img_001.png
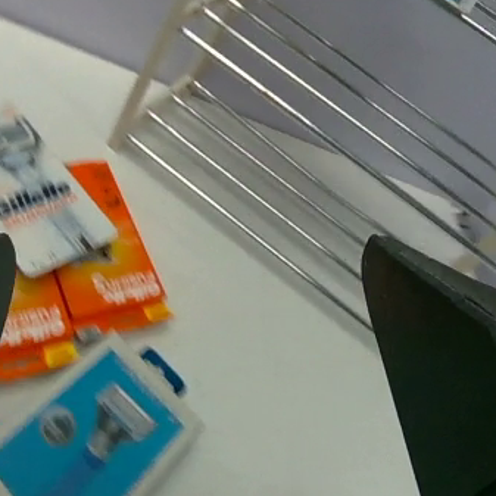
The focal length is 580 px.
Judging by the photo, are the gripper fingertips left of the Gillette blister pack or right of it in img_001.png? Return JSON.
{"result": "right"}
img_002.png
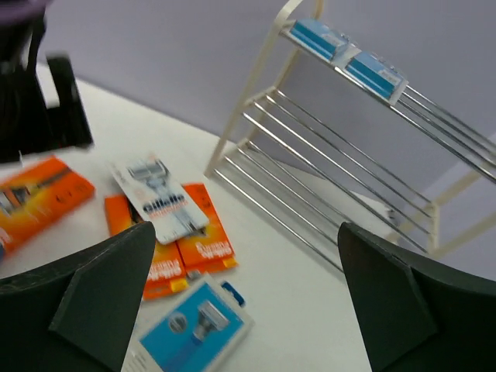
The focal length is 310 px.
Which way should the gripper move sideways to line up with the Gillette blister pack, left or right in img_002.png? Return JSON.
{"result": "left"}
